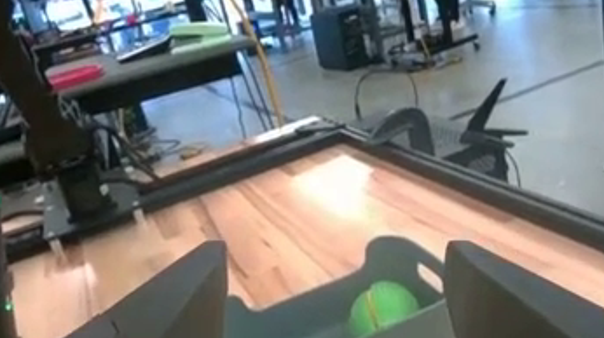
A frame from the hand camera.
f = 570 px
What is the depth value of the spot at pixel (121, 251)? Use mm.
Roughly 658 mm
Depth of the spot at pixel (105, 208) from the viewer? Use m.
Roughly 0.741 m
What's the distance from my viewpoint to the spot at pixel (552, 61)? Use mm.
Roughly 3824 mm
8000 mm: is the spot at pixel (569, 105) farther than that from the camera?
No
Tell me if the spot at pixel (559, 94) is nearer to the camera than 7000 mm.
Yes
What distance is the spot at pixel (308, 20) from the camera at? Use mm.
Roughly 5064 mm
